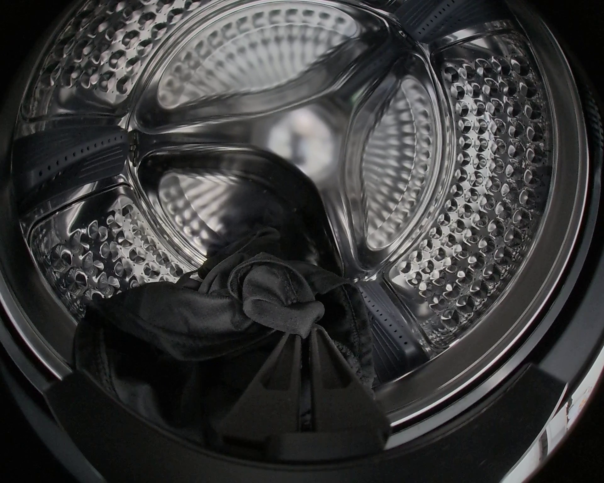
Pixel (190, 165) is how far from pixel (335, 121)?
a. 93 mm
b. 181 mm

b.

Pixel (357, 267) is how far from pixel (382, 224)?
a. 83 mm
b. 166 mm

a.

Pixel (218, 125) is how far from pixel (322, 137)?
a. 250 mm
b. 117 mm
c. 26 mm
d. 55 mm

b.

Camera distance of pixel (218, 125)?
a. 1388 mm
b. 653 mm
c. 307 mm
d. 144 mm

d.

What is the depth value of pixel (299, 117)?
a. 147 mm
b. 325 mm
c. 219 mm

a.

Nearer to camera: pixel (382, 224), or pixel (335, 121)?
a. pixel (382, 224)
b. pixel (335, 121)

b.

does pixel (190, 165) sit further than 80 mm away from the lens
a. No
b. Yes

b.

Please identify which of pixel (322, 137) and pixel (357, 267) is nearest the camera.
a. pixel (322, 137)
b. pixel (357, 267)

a.

